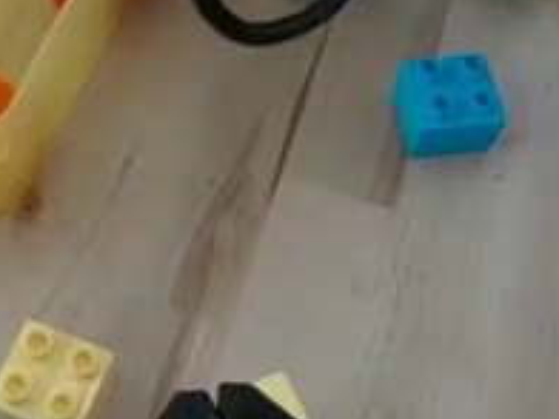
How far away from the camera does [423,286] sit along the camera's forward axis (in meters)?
0.340

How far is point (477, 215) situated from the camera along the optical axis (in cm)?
35.7

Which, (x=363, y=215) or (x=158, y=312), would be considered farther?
(x=363, y=215)

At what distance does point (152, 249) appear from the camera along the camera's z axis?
0.333 metres

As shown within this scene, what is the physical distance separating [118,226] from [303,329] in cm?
7.7

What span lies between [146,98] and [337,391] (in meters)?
0.136

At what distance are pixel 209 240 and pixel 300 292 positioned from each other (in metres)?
0.038

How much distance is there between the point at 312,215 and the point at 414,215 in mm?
38

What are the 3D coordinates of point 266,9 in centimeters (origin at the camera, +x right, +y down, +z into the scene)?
(-0.7, -8.2, 39.3)

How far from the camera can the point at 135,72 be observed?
0.370 meters

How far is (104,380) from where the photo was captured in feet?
0.948

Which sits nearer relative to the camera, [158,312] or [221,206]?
[158,312]

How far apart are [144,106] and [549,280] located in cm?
16.3

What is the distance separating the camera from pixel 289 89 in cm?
37.4

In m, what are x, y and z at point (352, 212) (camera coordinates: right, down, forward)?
(0.025, 0.001, 0.351)

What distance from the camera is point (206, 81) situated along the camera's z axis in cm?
37.1

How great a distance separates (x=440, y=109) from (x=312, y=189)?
0.054 m

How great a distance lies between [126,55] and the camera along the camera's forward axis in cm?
37.3

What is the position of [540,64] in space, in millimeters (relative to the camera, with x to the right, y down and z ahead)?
(102, -58, 395)

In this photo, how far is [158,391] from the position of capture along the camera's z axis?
0.308m
